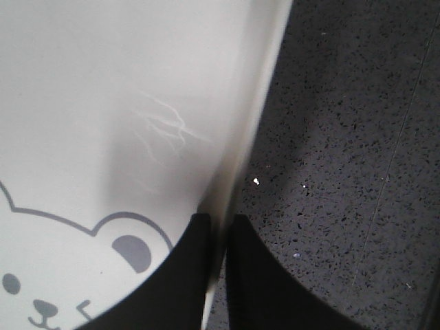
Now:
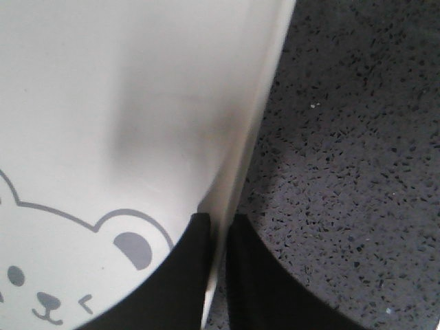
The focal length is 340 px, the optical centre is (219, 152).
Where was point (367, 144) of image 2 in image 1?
[341, 35]
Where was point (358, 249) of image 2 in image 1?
[339, 104]
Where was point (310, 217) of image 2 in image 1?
[307, 84]
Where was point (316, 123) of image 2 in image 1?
[309, 23]
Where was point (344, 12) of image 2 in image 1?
out of view
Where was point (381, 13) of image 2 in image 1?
out of view
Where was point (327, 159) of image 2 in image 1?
[317, 46]
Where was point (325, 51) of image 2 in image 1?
out of view
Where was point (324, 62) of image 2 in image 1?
out of view
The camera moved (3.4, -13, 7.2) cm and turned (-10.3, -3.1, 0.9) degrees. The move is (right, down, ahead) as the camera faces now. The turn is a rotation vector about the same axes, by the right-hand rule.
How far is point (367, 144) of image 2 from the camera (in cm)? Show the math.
Match in image 1: (341, 35)
Lens distortion: small
Corrected for the turn = (341, 35) rotated by (10.3, 3.1, -0.9) degrees = (371, -45)
Parallax in y = -45 - 144 = -189 px
Pixels from centre = -45 - 152 = -197 px
Depth = (focal length · move down - pixels from centre · move ahead) / parallax = (340 · (-13) - (-197) · 7.2) / (-189) = (-4420 - (-1418.4)) / (-189) = -3001.6 / (-189) = 15.9 cm
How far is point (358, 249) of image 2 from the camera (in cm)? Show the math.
Match in image 1: (339, 104)
Lens distortion: small
Corrected for the turn = (339, 104) rotated by (10.3, 3.1, -0.9) degrees = (365, 35)
Parallax in y = 35 - 249 = -214 px
Pixels from centre = 35 - 152 = -117 px
Depth = (focal length · move down - pixels from centre · move ahead) / parallax = (340 · (-13) - (-117) · 7.2) / (-214) = (-4420 - (-842.4)) / (-214) = -3577.6 / (-214) = 16.7 cm
